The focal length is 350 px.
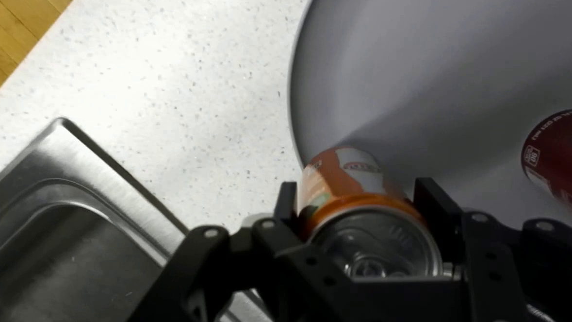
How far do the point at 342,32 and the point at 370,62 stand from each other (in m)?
0.03

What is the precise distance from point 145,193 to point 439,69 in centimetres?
23.7

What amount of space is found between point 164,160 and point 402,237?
0.20 metres

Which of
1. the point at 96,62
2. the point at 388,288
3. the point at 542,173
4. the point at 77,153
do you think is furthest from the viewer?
the point at 77,153

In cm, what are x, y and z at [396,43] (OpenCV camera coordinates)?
(7.1, -7.5, 22.7)

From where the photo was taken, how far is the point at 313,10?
0.709 ft

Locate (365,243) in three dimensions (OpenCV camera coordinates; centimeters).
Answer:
(3.1, 3.2, 13.7)

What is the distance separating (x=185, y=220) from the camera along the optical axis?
0.29 m

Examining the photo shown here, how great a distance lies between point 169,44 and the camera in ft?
0.80

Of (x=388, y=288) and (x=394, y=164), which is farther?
(x=394, y=164)

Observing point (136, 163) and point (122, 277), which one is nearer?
point (136, 163)

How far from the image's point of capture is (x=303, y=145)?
246 mm

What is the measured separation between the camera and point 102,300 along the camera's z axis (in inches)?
16.75

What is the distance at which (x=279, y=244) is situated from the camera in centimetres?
10.9

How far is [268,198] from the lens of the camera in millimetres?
278

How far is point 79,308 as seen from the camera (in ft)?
1.41

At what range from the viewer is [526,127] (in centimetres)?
23.8

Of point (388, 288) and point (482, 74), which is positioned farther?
point (482, 74)

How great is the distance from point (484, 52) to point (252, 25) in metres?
0.15

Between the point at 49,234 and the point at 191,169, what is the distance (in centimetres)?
16.3

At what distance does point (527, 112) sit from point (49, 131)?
0.34 m

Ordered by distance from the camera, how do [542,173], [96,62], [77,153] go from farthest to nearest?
[77,153], [96,62], [542,173]

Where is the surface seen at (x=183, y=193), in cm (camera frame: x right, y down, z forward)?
(-8.1, 2.5, 28.3)
